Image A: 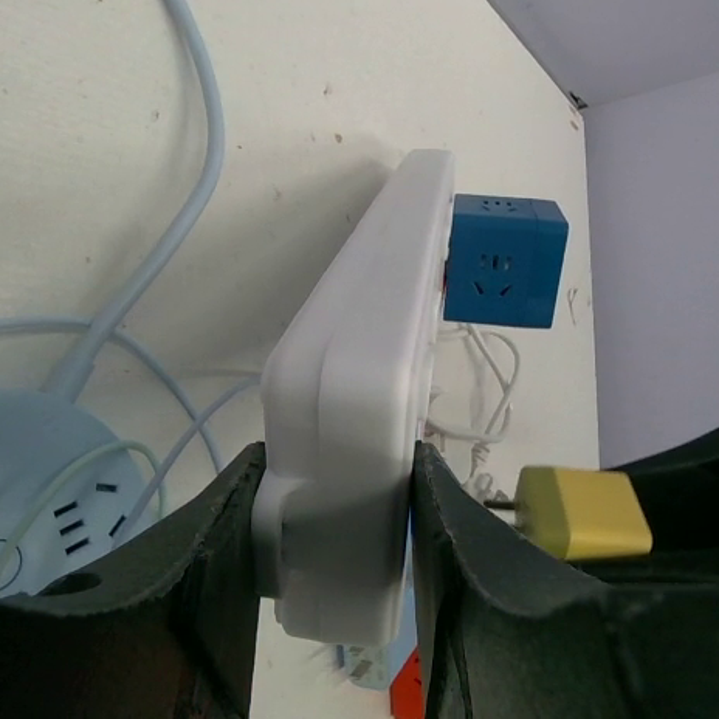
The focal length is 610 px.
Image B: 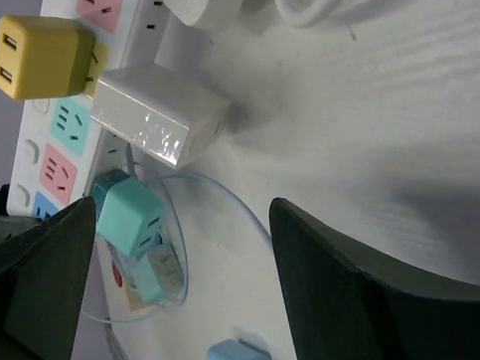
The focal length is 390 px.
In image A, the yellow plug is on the right.
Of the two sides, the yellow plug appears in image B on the left.
